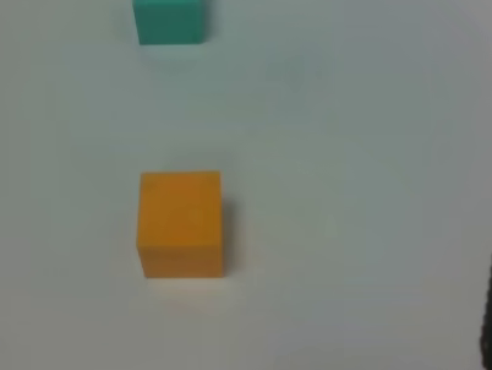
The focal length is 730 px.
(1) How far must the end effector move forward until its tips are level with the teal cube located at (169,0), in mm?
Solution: About 332 mm along the axis.
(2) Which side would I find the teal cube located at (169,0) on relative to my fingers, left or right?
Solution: My answer: left.
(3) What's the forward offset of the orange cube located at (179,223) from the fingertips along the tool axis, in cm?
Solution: Approximately 20.2 cm.
